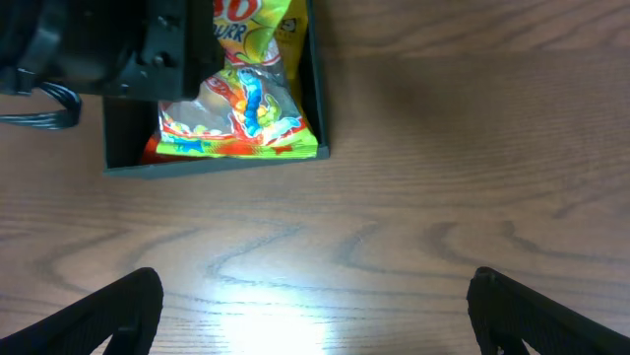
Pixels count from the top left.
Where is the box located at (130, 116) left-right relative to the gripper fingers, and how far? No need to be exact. 0.18 m left
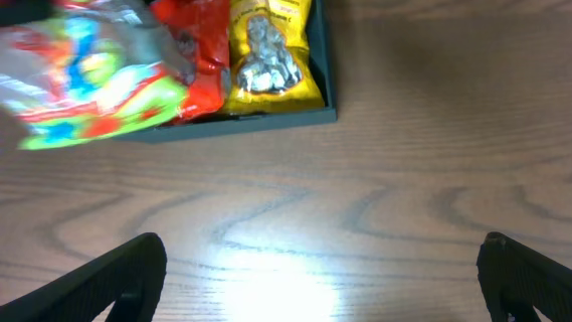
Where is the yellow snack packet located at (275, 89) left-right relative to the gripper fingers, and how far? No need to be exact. 0.04 m left
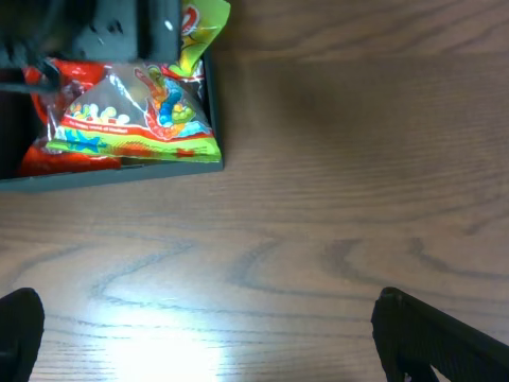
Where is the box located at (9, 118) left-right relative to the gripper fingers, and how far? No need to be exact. 0.18 m left
